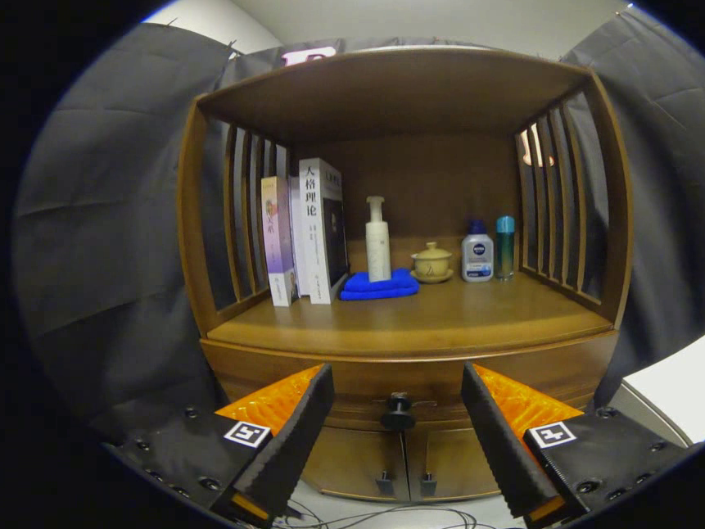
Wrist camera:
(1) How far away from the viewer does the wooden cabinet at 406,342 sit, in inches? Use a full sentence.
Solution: The wooden cabinet at 406,342 appears at a camera distance of 10.7 inches.
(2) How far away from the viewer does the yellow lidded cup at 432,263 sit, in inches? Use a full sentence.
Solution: The distance from the camera to the yellow lidded cup at 432,263 is 18.8 inches.
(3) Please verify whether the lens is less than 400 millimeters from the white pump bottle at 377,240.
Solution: no
